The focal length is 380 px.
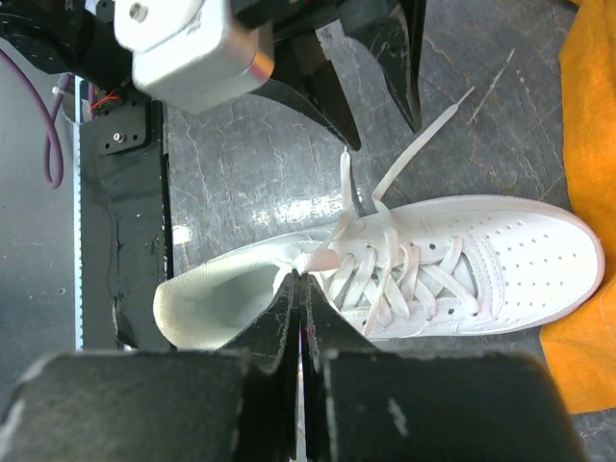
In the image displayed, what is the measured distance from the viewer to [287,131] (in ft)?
1.154

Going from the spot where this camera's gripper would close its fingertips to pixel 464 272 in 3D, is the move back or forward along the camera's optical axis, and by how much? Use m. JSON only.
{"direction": "forward", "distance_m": 0.072}

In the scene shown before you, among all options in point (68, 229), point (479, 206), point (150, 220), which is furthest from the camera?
point (68, 229)

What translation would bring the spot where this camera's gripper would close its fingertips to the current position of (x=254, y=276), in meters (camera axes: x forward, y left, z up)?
(0.145, 0.038, -0.014)

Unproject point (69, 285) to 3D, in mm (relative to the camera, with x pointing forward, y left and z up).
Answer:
(423, 268, -61)

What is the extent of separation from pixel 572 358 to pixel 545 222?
0.100 meters

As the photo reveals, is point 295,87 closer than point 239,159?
Yes

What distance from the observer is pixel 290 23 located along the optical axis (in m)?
0.163

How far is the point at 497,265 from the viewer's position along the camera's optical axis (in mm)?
221

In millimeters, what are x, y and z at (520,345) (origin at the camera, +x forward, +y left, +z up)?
(266, -153, -81)

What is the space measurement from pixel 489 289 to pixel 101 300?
1.242 feet

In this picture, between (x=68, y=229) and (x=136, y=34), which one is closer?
(x=136, y=34)

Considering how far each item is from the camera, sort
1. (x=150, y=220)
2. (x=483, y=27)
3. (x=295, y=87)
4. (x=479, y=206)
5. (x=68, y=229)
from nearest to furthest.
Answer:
(x=295, y=87), (x=479, y=206), (x=483, y=27), (x=150, y=220), (x=68, y=229)

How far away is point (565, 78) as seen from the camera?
26.6cm

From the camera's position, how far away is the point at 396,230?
242 millimetres

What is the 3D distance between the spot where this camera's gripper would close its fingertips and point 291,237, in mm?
94

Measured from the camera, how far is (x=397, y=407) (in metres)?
0.031

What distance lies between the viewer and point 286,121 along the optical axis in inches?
13.92

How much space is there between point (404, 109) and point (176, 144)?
265 mm

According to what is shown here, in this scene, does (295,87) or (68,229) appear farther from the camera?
(68,229)

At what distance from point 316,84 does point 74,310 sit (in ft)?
1.220

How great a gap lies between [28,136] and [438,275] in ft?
1.741

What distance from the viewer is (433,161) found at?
302 mm

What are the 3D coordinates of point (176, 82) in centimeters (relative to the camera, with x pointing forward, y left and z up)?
(11.5, 4.0, 4.6)

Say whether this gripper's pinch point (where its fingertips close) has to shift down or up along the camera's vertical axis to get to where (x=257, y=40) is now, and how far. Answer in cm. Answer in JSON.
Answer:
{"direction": "up", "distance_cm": 7.7}

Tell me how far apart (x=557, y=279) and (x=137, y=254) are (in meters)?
0.370

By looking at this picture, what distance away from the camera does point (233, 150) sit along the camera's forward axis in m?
0.371
